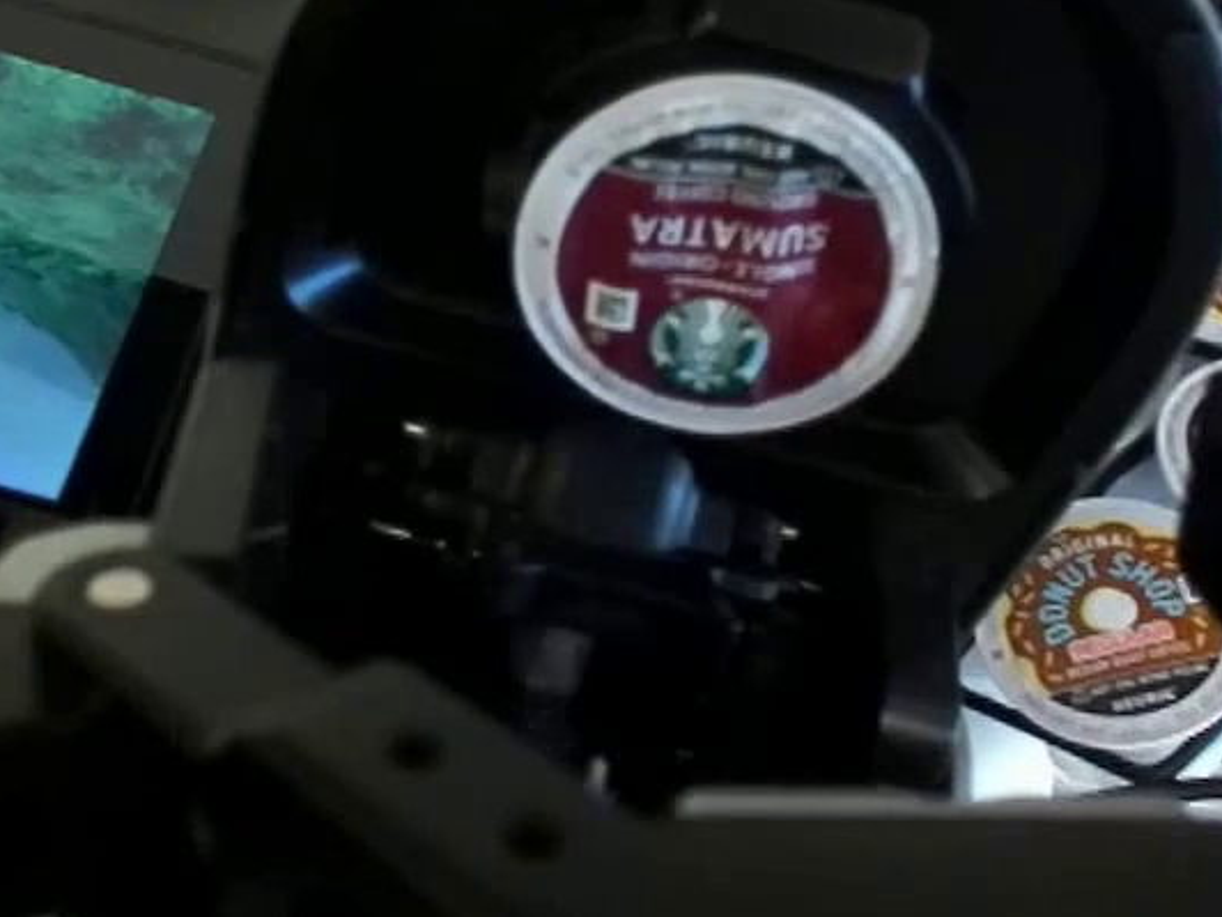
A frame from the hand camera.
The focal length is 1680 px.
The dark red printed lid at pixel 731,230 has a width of 5 cm.
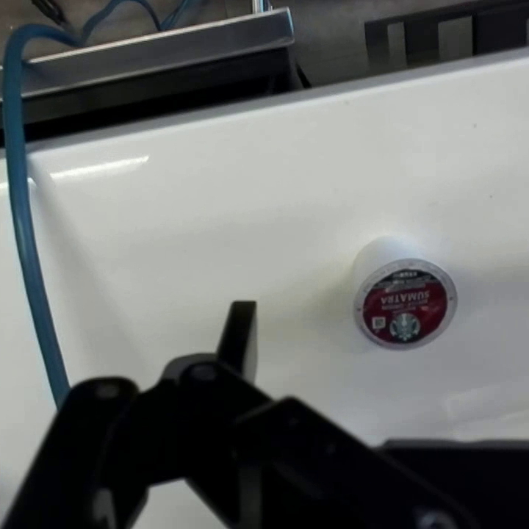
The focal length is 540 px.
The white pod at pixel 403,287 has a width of 6 cm.
